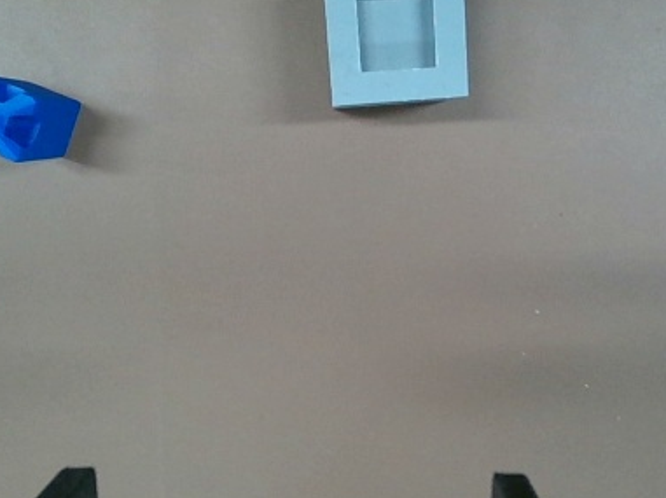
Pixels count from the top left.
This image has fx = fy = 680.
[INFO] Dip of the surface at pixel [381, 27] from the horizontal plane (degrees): 3°
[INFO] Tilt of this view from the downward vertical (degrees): 10°
